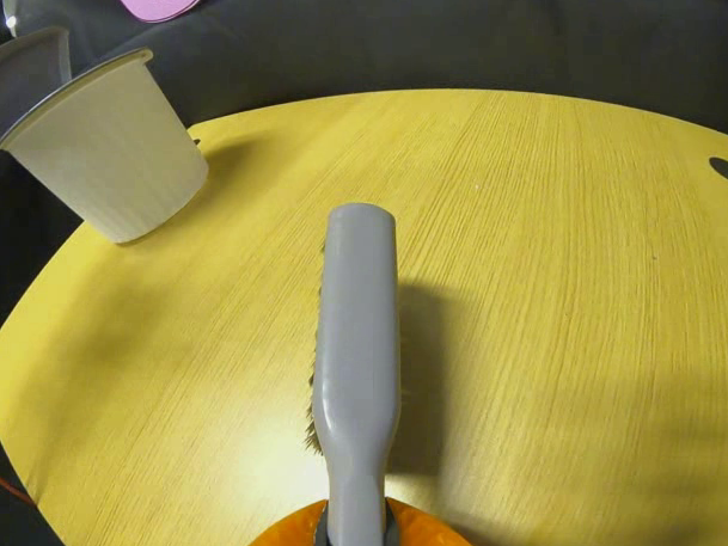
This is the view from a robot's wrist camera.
[request] I need to know if the broom at pixel (354,345) is closer than 50 millimeters to the camera. Format: JSON
[reply] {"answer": false}
[request] Tell me how far it is between the broom at pixel (354,345) and the point at (507,359). (Unit: mm) Format: JSON
[reply] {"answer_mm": 89}
[request] The point at (508,436) vs the point at (581,324): is the first one farther from the camera? Format: JSON
[reply] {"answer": false}
[request] What's the depth to the point at (384,221) in mm? Format: JSON
[reply] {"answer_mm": 160}
